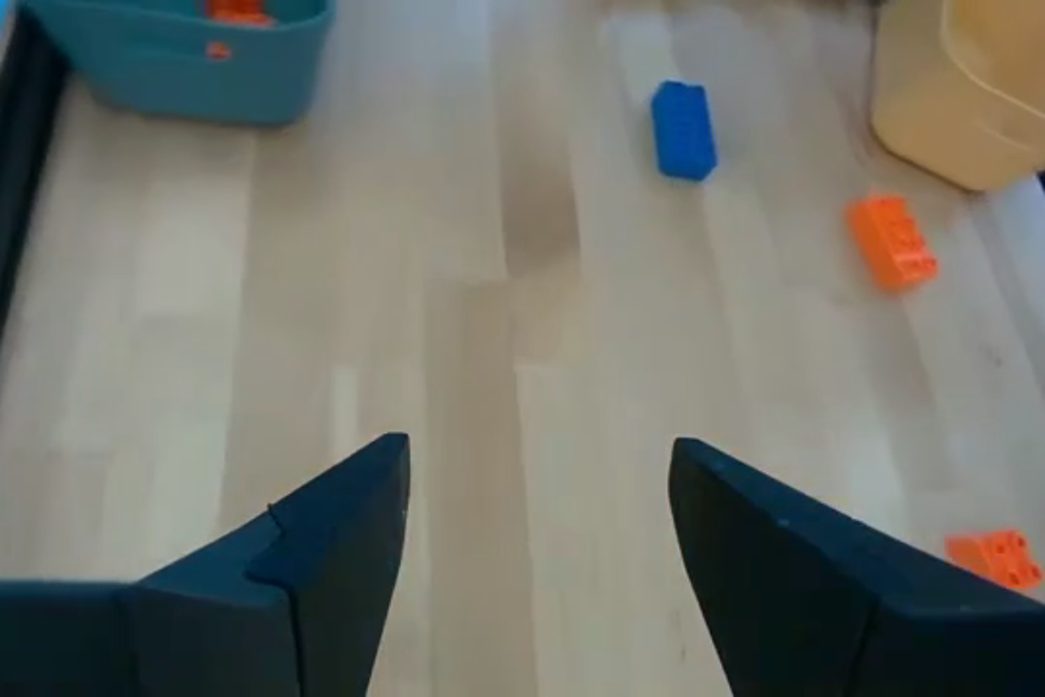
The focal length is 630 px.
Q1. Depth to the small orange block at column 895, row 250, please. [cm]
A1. About 41.4 centimetres.

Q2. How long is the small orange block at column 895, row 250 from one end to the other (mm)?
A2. Approximately 67 millimetres.

